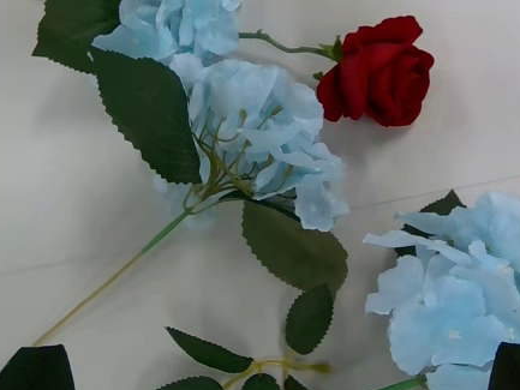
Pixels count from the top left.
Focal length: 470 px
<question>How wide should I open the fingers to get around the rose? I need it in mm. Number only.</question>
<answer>71</answer>
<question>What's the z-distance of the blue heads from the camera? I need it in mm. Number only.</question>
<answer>301</answer>
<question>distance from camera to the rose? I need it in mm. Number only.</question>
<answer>332</answer>
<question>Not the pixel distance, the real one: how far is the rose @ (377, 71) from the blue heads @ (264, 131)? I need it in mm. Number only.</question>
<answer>95</answer>
